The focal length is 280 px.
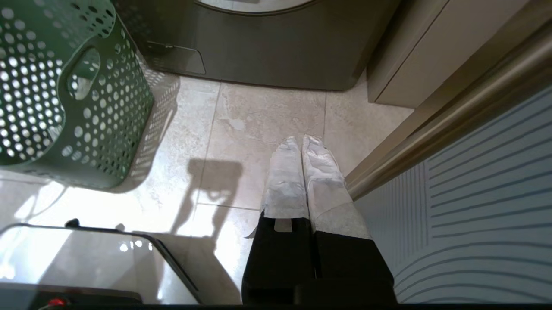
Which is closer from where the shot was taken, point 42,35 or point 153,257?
point 153,257

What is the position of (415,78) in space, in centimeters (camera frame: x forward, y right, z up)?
(69.0, 34.9, 18.5)

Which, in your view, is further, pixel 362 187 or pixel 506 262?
pixel 362 187

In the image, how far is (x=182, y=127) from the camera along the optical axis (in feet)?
2.550

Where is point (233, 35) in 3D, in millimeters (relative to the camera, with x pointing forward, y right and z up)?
(640, -96, 270)

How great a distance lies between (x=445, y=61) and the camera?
2.050 feet

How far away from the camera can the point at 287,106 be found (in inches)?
31.89

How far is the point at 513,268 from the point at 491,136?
0.332 ft

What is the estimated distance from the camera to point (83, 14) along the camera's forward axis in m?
0.605

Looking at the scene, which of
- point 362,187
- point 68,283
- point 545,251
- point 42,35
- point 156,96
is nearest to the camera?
point 545,251

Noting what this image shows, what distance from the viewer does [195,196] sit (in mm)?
714

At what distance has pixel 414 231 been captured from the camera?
0.322 metres

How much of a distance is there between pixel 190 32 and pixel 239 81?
0.631 feet

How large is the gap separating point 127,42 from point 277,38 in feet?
1.061

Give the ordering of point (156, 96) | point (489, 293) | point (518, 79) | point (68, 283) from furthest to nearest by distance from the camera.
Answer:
point (156, 96) > point (68, 283) > point (489, 293) > point (518, 79)

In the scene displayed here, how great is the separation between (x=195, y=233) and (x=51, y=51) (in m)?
0.559

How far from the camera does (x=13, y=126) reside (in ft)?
2.025

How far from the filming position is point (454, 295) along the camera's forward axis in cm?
24.5

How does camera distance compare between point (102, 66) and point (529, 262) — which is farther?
point (102, 66)

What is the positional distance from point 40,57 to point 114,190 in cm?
35.2

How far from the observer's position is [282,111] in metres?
0.804

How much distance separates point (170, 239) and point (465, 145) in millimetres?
641

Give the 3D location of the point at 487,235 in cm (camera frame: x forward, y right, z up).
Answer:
(21.7, 16.9, -6.6)
